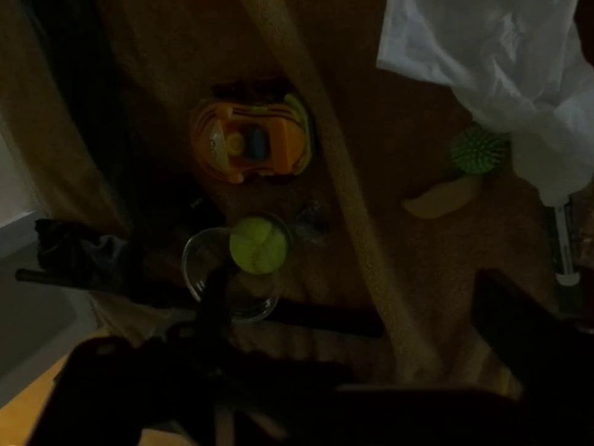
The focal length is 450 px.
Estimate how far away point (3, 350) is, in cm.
152.5
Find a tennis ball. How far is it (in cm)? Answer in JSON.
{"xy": [259, 244], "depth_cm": 45.1}
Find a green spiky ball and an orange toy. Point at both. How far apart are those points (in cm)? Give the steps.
Green spiky ball: pixel (479, 150), depth ~ 35.0 cm
Orange toy: pixel (253, 142), depth ~ 39.8 cm
Difference in the image plane ~ 17.7 cm
Depth difference = 39.8 - 35.0 = 4.8 cm
Straight-line distance = sqrt(difference in the image plane**2 + depth difference**2) = sqrt(17.7**2 + 4.8**2) = 18.3 cm
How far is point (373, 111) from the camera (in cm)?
39.1
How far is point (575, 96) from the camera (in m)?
0.301
